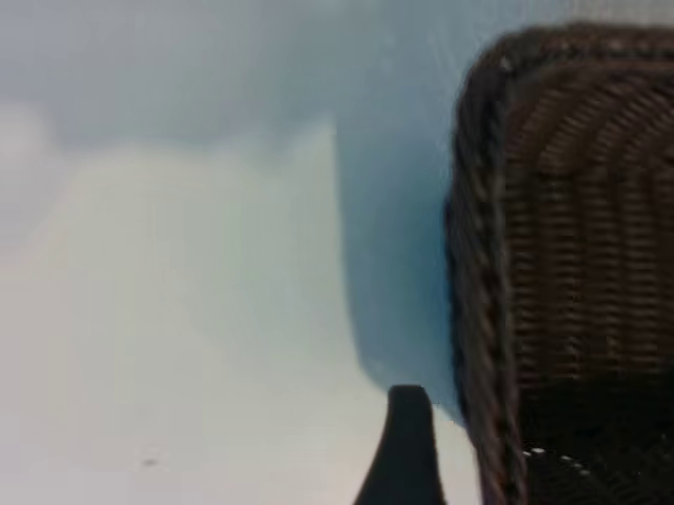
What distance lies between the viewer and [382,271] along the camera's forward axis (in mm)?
285

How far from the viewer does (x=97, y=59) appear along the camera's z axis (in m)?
0.262

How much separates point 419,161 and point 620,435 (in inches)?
7.10

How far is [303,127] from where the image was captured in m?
0.275

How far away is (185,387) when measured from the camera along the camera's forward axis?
280mm

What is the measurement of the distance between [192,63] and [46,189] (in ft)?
0.306

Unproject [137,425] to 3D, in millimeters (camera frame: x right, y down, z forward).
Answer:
(-105, 95, 279)

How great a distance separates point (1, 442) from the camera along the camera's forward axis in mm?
272

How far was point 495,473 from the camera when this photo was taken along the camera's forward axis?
0.186 metres

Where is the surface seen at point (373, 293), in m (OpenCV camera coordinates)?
(0.016, 0.029, 0.286)

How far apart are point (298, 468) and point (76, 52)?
236 millimetres

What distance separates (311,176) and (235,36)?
0.252 ft

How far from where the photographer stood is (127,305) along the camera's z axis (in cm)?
27.4

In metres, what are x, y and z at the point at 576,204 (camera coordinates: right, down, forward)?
(0.119, -0.017, 0.280)

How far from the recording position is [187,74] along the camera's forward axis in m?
0.266

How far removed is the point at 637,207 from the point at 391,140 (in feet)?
0.439

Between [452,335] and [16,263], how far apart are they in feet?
0.726

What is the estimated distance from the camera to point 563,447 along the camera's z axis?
0.288 meters
